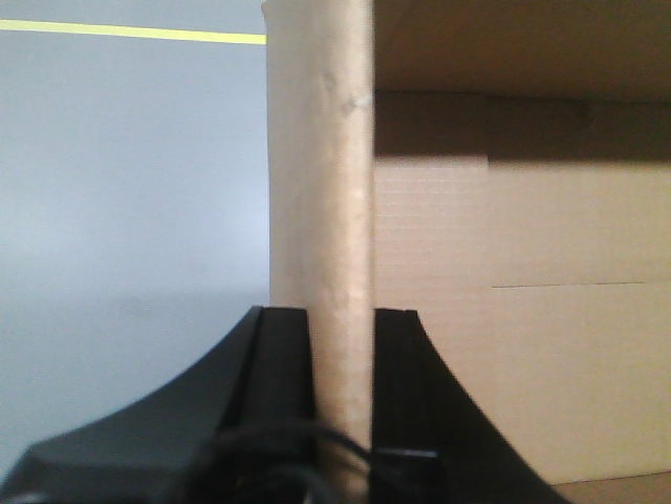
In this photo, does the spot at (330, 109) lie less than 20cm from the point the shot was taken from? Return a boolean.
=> True
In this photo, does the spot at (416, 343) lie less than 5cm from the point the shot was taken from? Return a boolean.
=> False
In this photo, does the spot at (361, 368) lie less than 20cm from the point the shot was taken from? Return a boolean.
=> True
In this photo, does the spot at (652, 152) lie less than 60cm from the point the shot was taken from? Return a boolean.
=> True
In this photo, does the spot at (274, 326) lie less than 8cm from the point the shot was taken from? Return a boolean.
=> False
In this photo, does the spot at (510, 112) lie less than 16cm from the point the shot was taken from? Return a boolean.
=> False
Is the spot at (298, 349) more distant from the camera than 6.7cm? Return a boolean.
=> True
